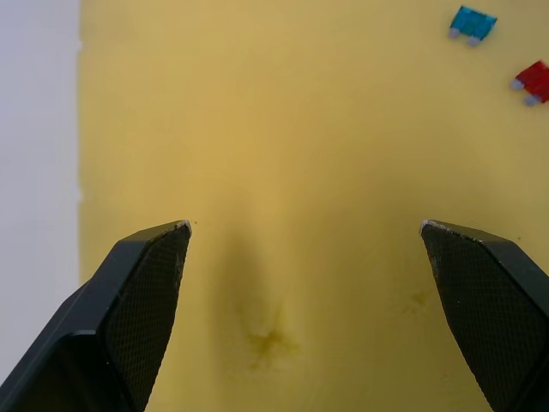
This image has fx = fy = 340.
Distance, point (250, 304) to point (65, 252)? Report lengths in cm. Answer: My estimate is 8.8 cm.
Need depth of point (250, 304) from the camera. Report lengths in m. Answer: It's 0.124 m away.
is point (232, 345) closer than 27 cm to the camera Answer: Yes
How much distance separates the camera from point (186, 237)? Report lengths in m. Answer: About 0.101 m from the camera.
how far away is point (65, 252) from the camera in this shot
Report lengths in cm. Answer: Maybe 14.8 cm.
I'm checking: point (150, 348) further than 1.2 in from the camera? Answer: Yes
